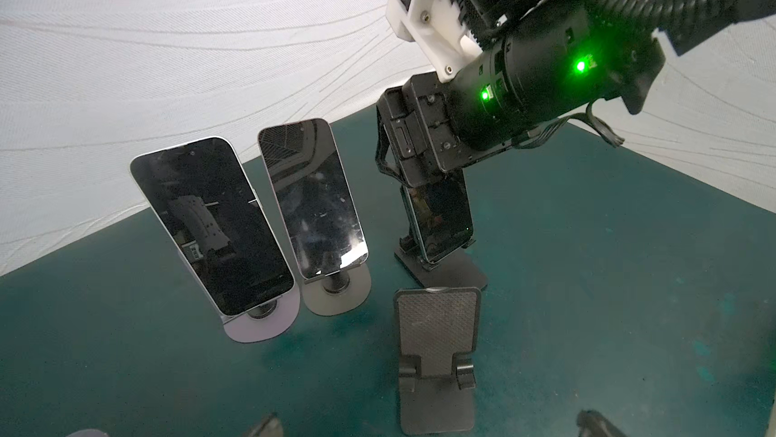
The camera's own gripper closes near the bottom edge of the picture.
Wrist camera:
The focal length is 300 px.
fingertip-to-empty black stand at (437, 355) distance: 17.2 centimeters
